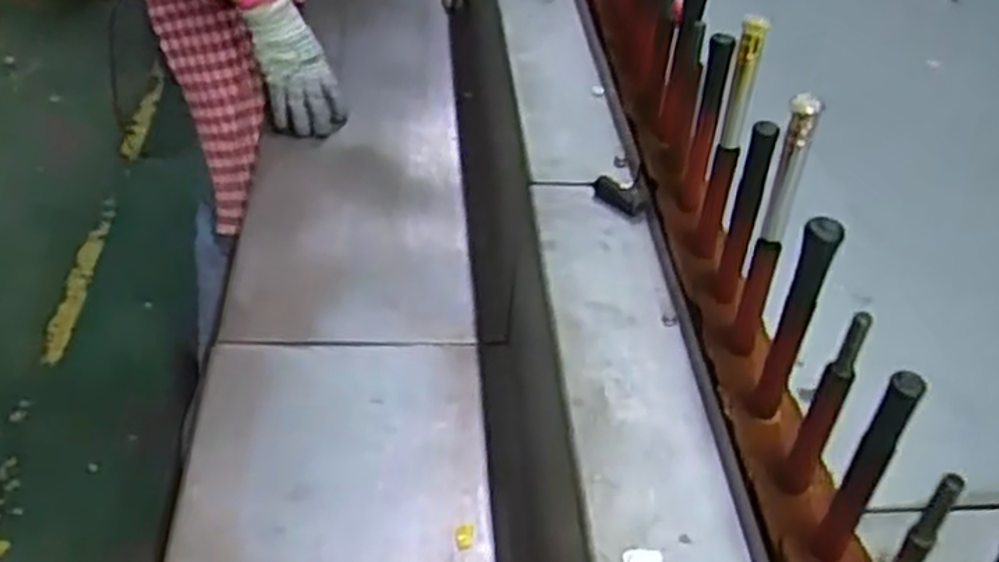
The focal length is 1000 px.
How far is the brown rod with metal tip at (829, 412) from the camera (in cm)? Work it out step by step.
Edge pixels: (863, 311), (788, 491)
Real span ≈ 10.4 cm
Apparent span = √((863 − 788)² + (491 − 311)²) = 195 px
Depth = focal length × real span / apparent span = 1000 × 10.4 / 195 = 53.3 cm
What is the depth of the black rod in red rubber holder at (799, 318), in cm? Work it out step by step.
Edge pixels: (829, 217), (762, 418)
Real span ≈ 12.1 cm
Apparent span = √((829 − 762)² + (418 − 217)²) = 212 px
Depth = focal length × real span / apparent span = 1000 × 12.1 / 212 = 57.1 cm
